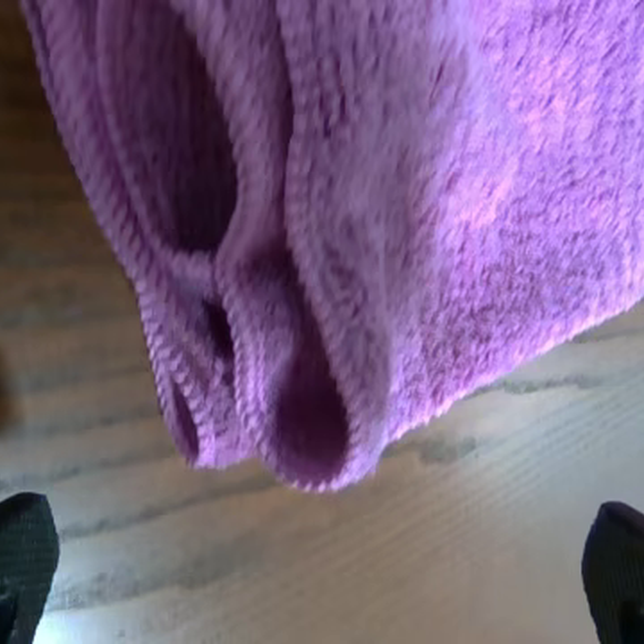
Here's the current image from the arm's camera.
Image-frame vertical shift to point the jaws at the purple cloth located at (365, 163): up
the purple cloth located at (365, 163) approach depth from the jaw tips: 0.8 in
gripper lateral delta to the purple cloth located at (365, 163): right 0.3 in
